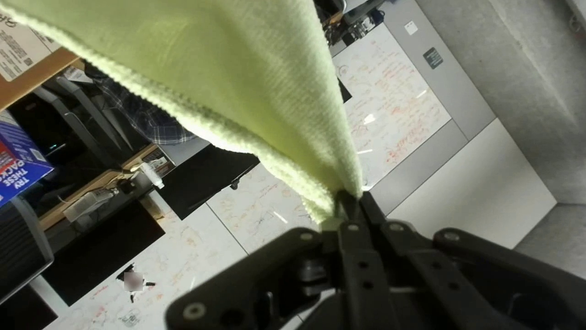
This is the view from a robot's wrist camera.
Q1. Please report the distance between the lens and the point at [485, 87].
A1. ~2.99 metres

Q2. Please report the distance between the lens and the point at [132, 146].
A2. ~2.42 metres

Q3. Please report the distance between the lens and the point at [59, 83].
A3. ~2.23 metres

